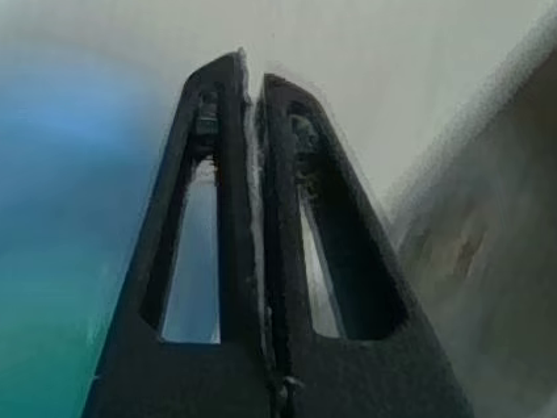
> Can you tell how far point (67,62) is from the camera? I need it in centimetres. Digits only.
34.1
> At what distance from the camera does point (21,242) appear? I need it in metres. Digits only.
0.350
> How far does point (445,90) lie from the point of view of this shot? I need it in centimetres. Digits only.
43.8
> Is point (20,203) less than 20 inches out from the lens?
yes
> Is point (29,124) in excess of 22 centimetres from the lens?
yes
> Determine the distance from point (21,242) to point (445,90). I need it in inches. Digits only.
8.7
